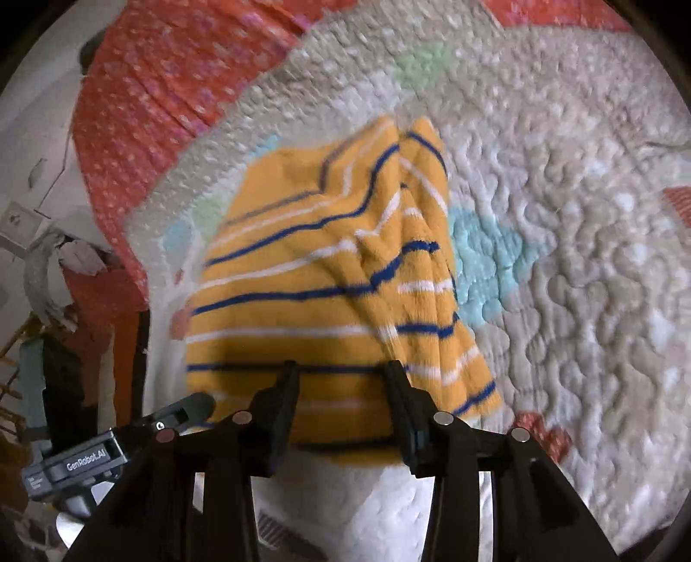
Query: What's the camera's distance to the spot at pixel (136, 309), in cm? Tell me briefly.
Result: The spot at pixel (136, 309) sits 135.3 cm from the camera.
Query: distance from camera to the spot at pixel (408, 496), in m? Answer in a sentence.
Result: The spot at pixel (408, 496) appears at a camera distance of 0.125 m.
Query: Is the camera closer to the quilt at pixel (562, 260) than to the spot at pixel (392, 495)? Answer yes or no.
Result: Yes
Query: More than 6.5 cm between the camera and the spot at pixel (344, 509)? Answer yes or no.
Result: Yes
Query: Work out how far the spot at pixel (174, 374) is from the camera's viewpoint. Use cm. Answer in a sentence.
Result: The camera is separated from the spot at pixel (174, 374) by 30.5 cm.
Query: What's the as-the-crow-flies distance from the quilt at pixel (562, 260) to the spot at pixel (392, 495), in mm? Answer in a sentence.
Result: The real-world distance between the quilt at pixel (562, 260) and the spot at pixel (392, 495) is approximately 169 mm.
